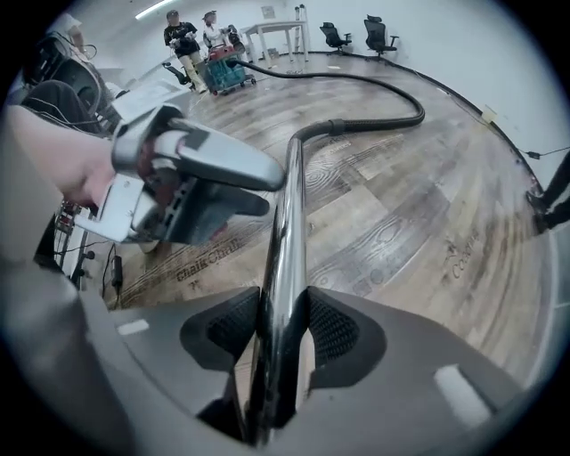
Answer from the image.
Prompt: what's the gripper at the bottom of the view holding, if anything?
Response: it's got a shiny metal tube between its jaws.

Prompt: Which is closer to the camera if you compare the surface at (x=380, y=126) and the surface at (x=241, y=251)?
Response: the surface at (x=241, y=251)

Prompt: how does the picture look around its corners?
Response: dark, with a rounded fisheye edge

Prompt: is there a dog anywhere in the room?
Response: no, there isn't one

Prompt: How much is the distance from the hose at (x=375, y=124) to the surface at (x=183, y=253)?
Response: 0.712 m

